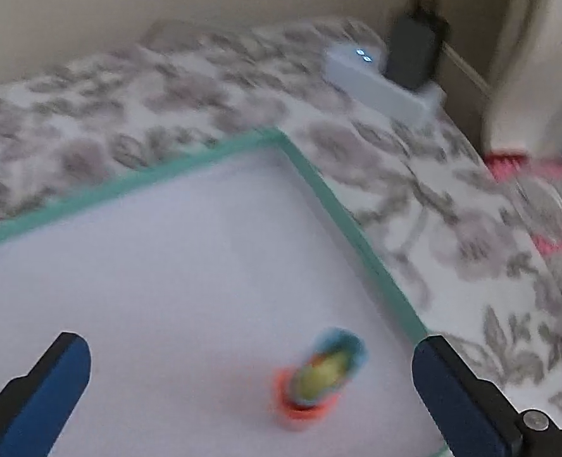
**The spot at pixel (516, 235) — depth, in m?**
About 0.263 m.

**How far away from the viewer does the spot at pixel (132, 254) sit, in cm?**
About 24.1 cm.

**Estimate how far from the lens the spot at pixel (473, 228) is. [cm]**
About 26.6 cm.

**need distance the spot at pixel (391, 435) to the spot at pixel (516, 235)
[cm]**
About 18.1 cm.

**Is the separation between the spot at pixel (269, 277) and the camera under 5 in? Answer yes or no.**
No.

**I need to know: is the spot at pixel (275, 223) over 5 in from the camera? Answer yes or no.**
Yes.

